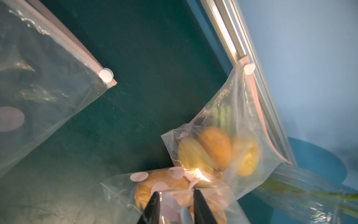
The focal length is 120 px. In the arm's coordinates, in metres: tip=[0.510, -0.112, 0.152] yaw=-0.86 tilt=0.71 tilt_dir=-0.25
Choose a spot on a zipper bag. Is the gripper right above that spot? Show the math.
Zipper bag: pixel (174, 184)
Going straight down, the gripper lands at: (131, 148)
Error right in the image ≈ 0.031 m
Error up in the image ≈ -0.029 m
Image right, in the arm's axes = (cos(yaw), sin(yaw)) = (cos(-0.86), sin(-0.86)) = (0.652, -0.758)
Image up, in the arm's axes = (-sin(yaw), cos(yaw)) = (0.758, 0.652)
Move = error right × image right + error up × image up = 0.031 × (0.652, -0.758) + (-0.029) × (0.758, 0.652) = (-0.002, -0.042) m
New position = tip + move = (0.510, -0.112) + (-0.002, -0.042) = (0.508, -0.154) m
Distance to move = √((-0.002)² + (-0.042)²) = 0.042 m
Lined up (within 0.02 m)? 0.042 ≥ 0.02, so no
